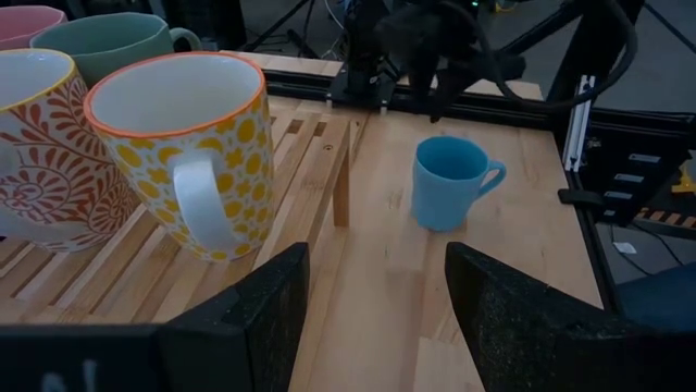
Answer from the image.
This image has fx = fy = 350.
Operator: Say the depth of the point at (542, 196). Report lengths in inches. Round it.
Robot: The camera is 20 in from the point at (542, 196).
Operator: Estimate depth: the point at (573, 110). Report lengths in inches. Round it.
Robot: It's roughly 23 in from the lens.
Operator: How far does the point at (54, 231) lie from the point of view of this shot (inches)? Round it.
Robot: It's about 8 in away.
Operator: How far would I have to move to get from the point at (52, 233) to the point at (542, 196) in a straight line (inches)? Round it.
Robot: It's about 22 in.
